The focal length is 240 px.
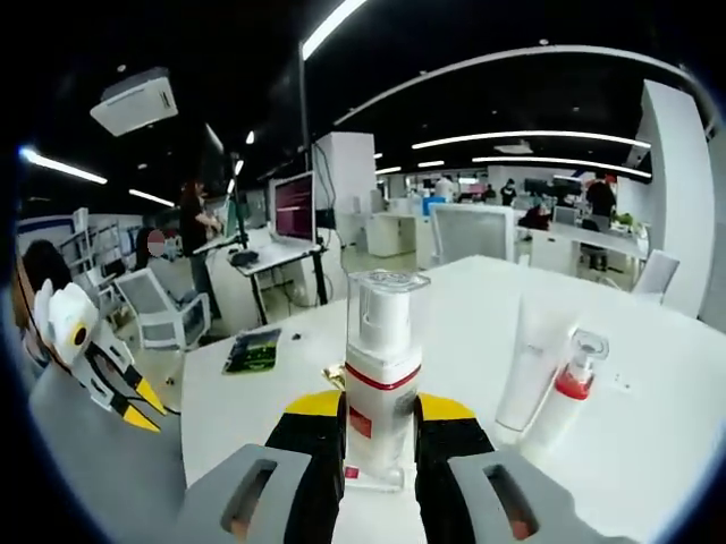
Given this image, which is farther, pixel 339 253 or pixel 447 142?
pixel 447 142

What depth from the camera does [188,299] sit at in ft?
4.018

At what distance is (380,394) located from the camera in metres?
0.091

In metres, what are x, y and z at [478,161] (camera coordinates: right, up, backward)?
(2.561, 3.156, -5.219)

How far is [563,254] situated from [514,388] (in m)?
2.162

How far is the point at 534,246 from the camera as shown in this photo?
1838mm

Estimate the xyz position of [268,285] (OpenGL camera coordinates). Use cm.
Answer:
(-139.6, -1.2, -282.3)

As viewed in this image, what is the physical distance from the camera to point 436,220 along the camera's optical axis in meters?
1.176

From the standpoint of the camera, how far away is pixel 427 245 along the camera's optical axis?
2987 mm

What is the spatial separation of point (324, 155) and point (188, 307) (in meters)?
4.189

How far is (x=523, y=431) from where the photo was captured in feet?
0.640

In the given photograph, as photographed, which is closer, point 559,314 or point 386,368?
point 386,368

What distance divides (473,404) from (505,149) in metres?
6.230

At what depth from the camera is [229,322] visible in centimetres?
165.1

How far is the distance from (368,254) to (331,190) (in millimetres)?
1534

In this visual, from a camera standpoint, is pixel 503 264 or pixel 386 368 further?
pixel 503 264

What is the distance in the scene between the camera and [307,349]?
451 millimetres

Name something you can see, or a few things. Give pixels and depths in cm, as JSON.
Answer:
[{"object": "white tabletop", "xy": [477, 305], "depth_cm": 58.0}]
